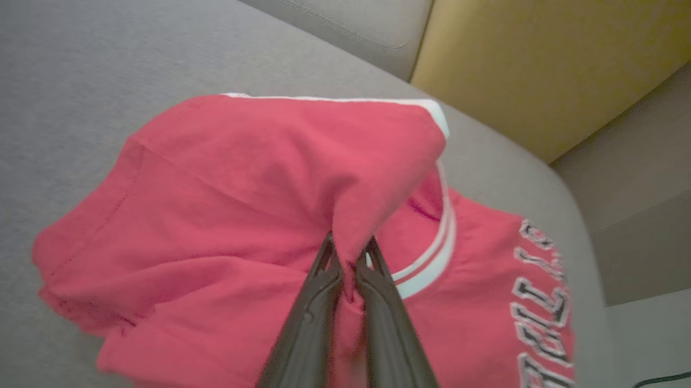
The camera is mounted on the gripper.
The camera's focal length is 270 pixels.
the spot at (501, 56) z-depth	38 centimetres
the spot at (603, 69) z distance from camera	35 centimetres
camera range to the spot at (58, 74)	19 centimetres
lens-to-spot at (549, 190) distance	36 centimetres
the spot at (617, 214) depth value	38 centimetres
